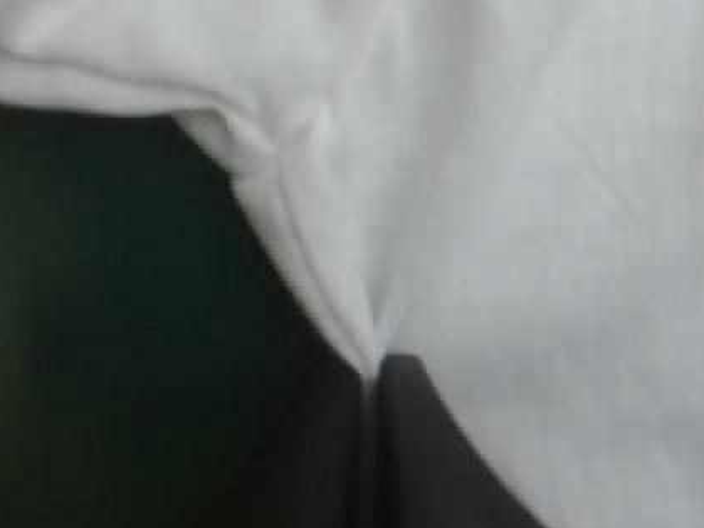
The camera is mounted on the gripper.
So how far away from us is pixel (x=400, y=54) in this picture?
11.6 centimeters

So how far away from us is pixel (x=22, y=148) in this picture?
10.9 centimeters

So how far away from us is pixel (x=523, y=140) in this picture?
11.8 centimeters

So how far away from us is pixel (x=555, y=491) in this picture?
12.3 centimeters

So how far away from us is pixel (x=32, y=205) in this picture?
11.0 centimeters

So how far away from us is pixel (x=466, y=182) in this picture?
11.7 centimeters

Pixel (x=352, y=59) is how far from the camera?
11.5 centimeters

